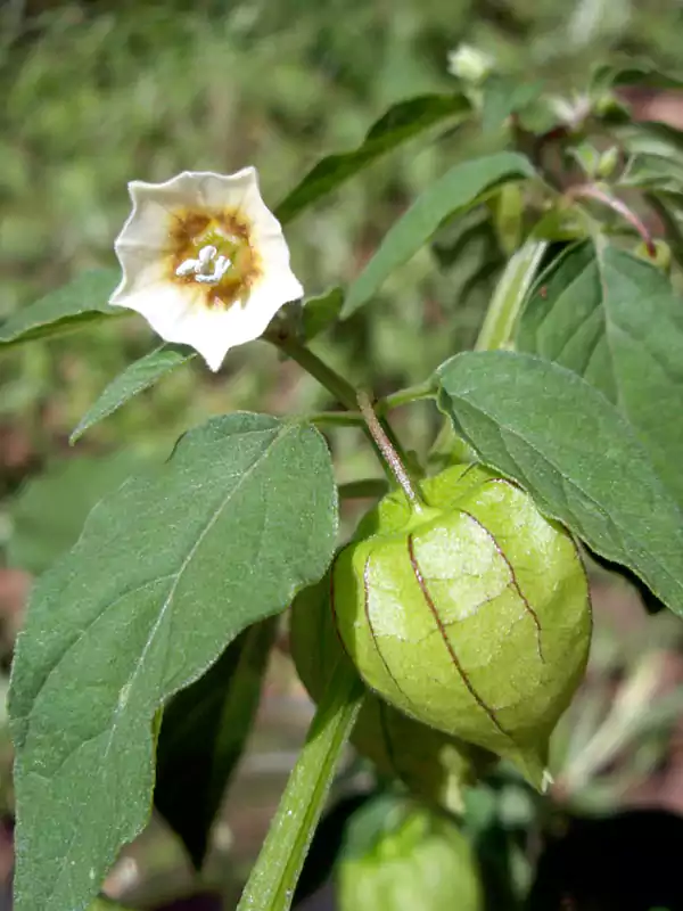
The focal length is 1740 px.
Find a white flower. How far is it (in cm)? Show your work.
Location: (205, 261)
Opposite edges: (164, 183), (246, 341)
Size in pixels = √((246 - 164)² + (341 - 183)²) = 178 px
True size ≈ 1.8 cm
Distance = focal length · true size / size in pixels = 1740 · 1.8 / 178 = 17.6 cm
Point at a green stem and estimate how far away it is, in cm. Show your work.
Location: (334, 388)
Opposite edges: (273, 333), (404, 460)
Size in pixels = √((404 - 273)² + (460 - 333)²) = 182 px
True size ≈ 1.8 cm
Distance = focal length · true size / size in pixels = 1740 · 1.8 / 182 = 17.2 cm
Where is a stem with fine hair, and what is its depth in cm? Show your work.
Location: (389, 452)
Opposite edges: (359, 392), (420, 511)
Size in pixels = √((420 - 359)² + (511 - 392)²) = 134 px
True size ≈ 1.3 cm
Distance = focal length · true size / size in pixels = 1740 · 1.3 / 134 = 16.9 cm
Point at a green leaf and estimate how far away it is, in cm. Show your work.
Location: (208, 736)
Opposite edges: (174, 829), (254, 624)
Size in pixels = √((254 - 174)² + (829 - 624)²) = 220 px
True size ≈ 2.5 cm
Distance = focal length · true size / size in pixels = 1740 · 2.5 / 220 = 19.8 cm
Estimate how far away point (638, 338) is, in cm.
17.8
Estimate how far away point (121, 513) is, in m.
0.157
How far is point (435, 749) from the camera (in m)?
0.182
